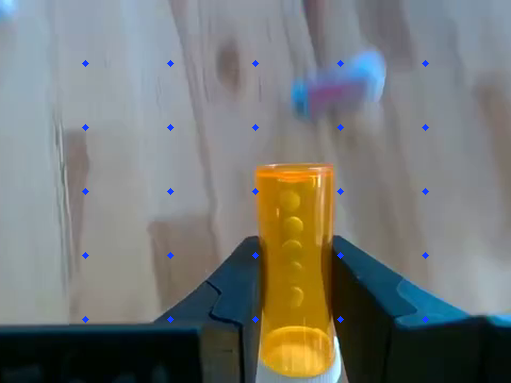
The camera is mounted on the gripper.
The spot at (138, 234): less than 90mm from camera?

No.

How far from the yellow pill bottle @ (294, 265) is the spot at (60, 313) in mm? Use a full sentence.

The vector from the spot at (60, 313) to the yellow pill bottle @ (294, 265) has a length of 170mm.

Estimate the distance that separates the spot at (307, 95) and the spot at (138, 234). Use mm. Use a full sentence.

The Euclidean distance from the spot at (307, 95) to the spot at (138, 234) measures 148mm.

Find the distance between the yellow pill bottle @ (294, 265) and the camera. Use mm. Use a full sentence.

The distance between the lens and the yellow pill bottle @ (294, 265) is 92mm.

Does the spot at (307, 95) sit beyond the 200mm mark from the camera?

Yes.

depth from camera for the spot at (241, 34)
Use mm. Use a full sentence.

Along the camera's viewing axis, the spot at (241, 34) is 249mm out.

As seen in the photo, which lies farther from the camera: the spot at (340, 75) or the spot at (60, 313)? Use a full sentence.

From the camera's viewpoint, the farther of the spot at (340, 75) and the spot at (60, 313) is the spot at (340, 75).

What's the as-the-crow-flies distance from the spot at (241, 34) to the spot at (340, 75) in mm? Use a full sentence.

The direct distance between the spot at (241, 34) and the spot at (340, 75) works out to 78mm.

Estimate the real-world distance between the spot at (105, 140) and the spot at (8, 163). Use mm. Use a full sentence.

The distance of the spot at (105, 140) from the spot at (8, 163) is about 56mm.

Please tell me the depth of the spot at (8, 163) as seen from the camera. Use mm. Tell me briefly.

Measured from the camera, the spot at (8, 163) is 208mm away.

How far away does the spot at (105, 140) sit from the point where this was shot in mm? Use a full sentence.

From where the picture was taken, the spot at (105, 140) is about 220mm away.

